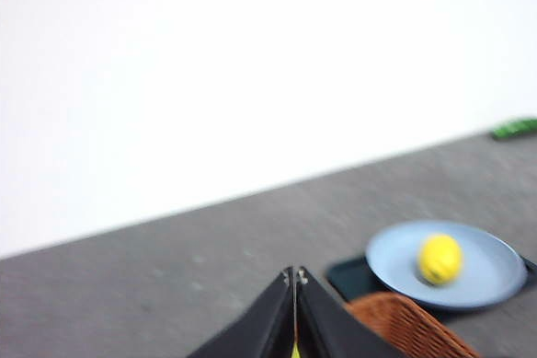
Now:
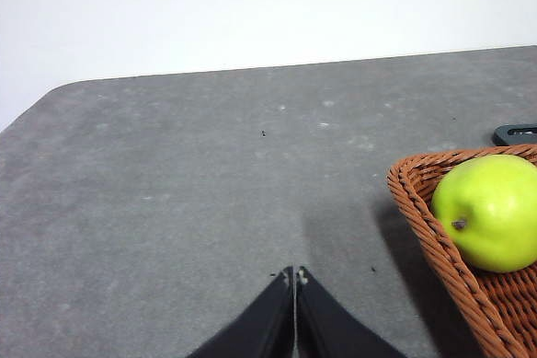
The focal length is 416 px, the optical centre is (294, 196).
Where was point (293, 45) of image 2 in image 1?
[159, 199]
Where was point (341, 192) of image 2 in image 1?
out of view
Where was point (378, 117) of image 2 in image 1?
[238, 267]
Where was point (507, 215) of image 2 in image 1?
out of view
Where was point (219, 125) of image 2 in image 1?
[98, 302]
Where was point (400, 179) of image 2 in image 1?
out of view
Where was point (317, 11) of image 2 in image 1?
[176, 171]
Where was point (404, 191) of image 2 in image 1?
out of view
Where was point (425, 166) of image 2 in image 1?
hidden
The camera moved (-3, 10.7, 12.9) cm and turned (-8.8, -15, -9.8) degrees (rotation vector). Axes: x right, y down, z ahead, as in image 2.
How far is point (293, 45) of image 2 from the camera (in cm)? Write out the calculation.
In image 1: (159, 199)
Lens distortion: small
Corrected for the turn = (159, 199) rotated by (8.8, 15, 9.8) degrees = (278, 123)
Parallax in y = 123 - 45 = 78 px
Pixels from centre = 123 - 196 = -73 px
Depth = (focal length * move down - pixels from centre * move ahead) / parallax = (416 * 10.7 - (-73) * 12.9) / 78 = (4451.2 - (-941.7)) / 78 = 5392.9 / 78 = 69.1 cm
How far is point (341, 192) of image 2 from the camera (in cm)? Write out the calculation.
In image 1: out of view, so can't triangulate
Depth by eye: about 38.6 cm
